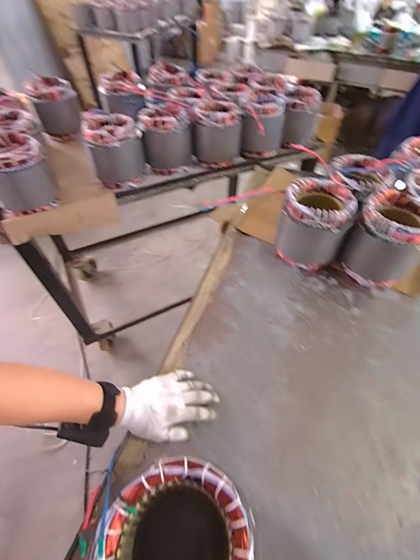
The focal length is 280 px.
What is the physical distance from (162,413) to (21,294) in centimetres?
172.2

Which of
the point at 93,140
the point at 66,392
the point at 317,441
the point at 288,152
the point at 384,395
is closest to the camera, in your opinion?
the point at 66,392

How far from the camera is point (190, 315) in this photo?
57.6 cm

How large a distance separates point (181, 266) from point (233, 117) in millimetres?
1149

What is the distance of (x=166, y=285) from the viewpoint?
184.0cm

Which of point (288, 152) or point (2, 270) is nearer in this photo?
point (288, 152)

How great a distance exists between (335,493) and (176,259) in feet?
5.45

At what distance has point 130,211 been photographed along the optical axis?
2152 mm

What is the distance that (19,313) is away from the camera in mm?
1714

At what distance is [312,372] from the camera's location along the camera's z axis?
506mm

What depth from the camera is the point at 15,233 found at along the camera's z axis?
77.0 cm

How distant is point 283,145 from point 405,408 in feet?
3.06

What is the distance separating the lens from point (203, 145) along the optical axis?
0.94 m

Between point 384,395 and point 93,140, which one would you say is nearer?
point 384,395

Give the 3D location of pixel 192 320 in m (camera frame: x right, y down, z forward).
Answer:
(-0.036, 0.084, 0.573)

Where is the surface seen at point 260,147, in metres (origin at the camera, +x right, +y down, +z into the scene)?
(0.177, -0.465, 0.982)

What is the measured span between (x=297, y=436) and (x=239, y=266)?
1.241 feet

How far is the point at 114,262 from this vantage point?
6.069ft

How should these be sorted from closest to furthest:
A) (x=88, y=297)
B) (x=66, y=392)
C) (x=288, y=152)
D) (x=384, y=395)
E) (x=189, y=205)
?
(x=66, y=392) < (x=384, y=395) < (x=288, y=152) < (x=88, y=297) < (x=189, y=205)

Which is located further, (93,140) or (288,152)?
(288,152)

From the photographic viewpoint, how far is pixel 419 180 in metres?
0.68

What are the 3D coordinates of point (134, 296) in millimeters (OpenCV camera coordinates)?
(-481, 108, 1782)

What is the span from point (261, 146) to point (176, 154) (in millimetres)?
296
